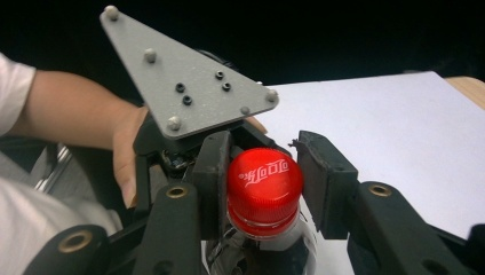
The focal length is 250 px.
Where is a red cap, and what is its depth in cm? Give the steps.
Location: (263, 182)
Edges: (264, 148), (264, 236)
Size in the image = 236 - 148 = 88 px
Physical size: about 3.3 cm
Depth = focal length * physical size / size in the image = 250 * 3.3 / 88 = 9.4 cm
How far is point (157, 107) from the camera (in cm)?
10.8
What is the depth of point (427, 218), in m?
0.290
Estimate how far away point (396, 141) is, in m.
0.385
